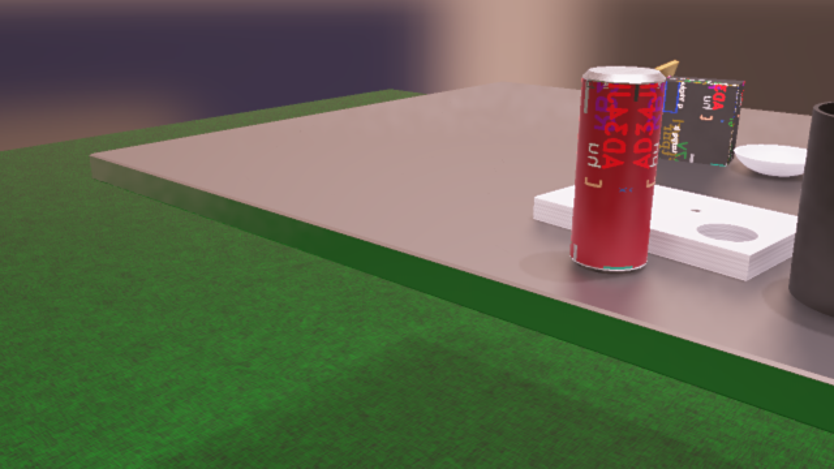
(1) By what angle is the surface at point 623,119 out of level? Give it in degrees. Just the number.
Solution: 90
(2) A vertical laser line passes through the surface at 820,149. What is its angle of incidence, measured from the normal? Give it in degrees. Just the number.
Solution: 89
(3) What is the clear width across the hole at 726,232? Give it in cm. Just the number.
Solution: 4.2
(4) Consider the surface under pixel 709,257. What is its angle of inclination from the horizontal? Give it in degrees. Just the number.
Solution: 90
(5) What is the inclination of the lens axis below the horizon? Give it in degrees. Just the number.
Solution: 19
